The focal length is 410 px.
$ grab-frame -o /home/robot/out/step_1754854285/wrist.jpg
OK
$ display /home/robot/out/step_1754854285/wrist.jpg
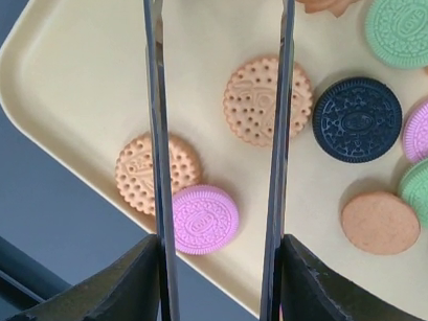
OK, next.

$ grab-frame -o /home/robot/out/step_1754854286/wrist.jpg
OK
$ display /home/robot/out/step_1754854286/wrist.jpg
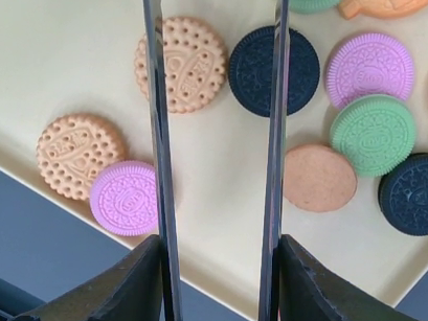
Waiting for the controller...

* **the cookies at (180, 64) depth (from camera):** 8.3 inches
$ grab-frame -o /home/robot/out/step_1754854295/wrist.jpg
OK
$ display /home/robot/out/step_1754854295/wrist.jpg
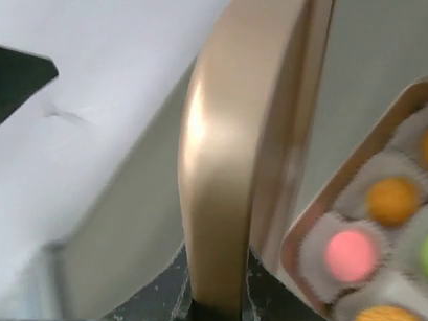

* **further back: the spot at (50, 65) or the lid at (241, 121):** the spot at (50, 65)
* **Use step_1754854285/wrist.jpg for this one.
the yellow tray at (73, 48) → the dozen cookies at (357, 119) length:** 6.3 inches
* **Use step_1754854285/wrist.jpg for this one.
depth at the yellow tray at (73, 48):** 9.2 inches
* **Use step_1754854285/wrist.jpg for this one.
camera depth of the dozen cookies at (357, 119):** 8.4 inches
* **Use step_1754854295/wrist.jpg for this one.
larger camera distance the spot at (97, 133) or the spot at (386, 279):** the spot at (97, 133)
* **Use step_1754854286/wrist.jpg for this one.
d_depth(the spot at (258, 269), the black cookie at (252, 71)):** 1.5 inches
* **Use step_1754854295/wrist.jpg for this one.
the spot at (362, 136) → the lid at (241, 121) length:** 13.0 inches
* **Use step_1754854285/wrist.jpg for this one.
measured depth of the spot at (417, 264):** 9.4 inches
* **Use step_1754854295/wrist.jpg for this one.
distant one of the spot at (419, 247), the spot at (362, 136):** the spot at (362, 136)
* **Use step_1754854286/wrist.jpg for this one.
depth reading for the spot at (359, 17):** 8.2 inches
